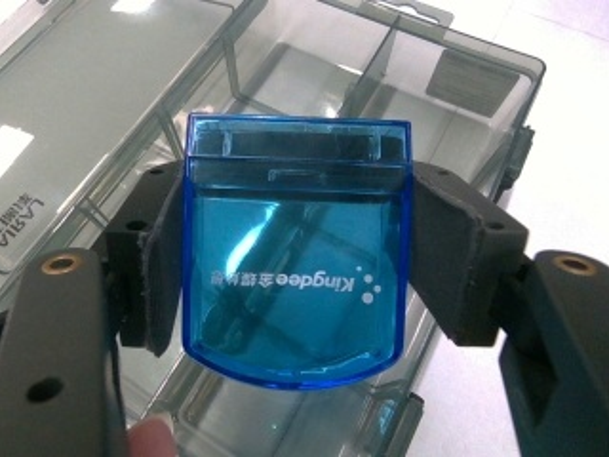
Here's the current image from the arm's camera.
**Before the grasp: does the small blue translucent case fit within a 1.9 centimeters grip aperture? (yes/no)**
No.

